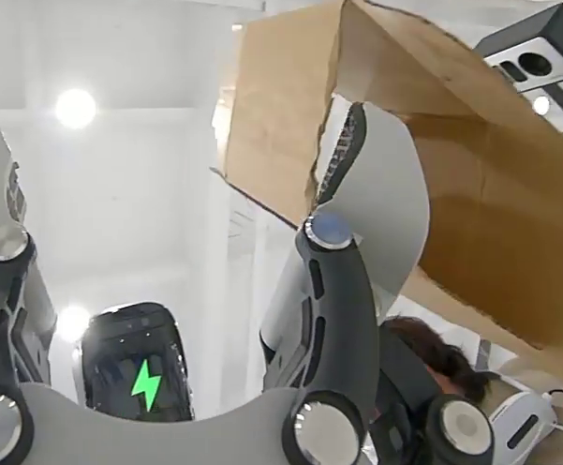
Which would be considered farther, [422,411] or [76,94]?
[76,94]

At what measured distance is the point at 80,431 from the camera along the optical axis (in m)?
0.063

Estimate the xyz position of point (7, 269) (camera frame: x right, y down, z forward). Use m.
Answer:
(-0.056, 0.009, 0.086)

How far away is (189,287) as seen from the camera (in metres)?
4.051

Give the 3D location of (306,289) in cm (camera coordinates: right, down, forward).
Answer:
(0.4, 1.2, 9.6)

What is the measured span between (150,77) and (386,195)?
3728 mm

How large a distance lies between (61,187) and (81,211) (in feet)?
0.837

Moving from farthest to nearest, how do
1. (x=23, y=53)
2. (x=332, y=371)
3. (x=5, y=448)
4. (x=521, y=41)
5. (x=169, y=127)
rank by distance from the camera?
(x=169, y=127) > (x=23, y=53) > (x=521, y=41) > (x=332, y=371) > (x=5, y=448)

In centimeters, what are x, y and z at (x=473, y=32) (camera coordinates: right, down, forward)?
(186.7, -189.6, 447.4)

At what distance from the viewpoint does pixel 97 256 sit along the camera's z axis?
3.636 m

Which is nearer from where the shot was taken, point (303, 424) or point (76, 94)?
point (303, 424)

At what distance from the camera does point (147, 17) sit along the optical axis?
3321 millimetres

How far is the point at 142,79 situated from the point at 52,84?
0.721 m

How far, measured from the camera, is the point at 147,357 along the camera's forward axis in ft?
2.126

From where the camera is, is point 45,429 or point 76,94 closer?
point 45,429

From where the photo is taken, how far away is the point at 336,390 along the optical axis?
76mm

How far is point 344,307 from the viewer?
89mm

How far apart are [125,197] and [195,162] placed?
25.98 inches

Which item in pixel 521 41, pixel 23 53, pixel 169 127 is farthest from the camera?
pixel 169 127

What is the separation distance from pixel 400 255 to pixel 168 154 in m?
3.766

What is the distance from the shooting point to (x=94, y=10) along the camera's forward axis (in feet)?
10.248

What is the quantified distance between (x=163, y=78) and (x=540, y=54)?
11.847 feet

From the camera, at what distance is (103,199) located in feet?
11.595
